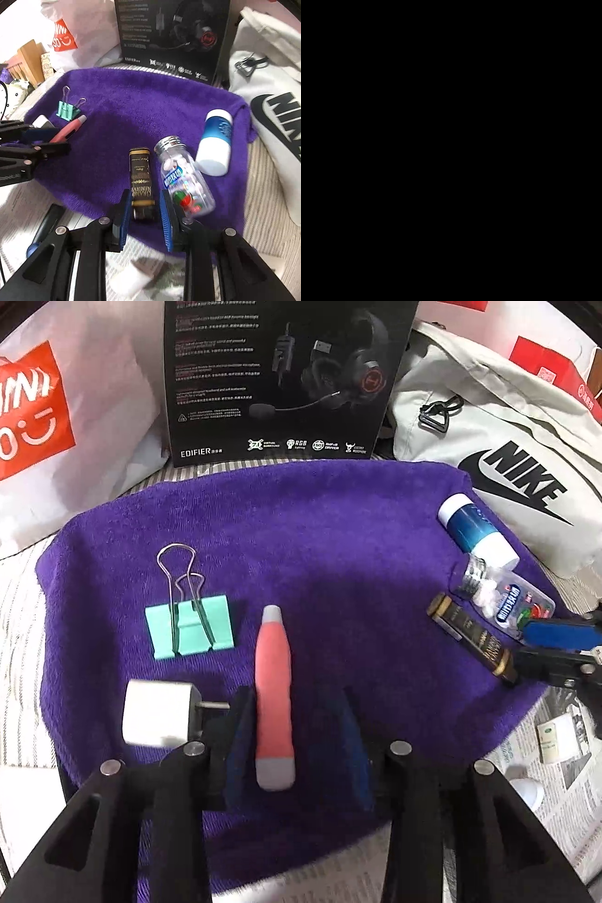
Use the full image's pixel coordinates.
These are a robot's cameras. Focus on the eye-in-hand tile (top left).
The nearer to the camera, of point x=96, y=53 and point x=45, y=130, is point x=45, y=130.
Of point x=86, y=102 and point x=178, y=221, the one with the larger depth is point x=86, y=102.
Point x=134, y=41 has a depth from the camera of 22.9cm.
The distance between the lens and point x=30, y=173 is 9.1cm.
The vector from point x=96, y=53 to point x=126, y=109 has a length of 18.4cm.
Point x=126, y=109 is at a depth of 20.2cm.
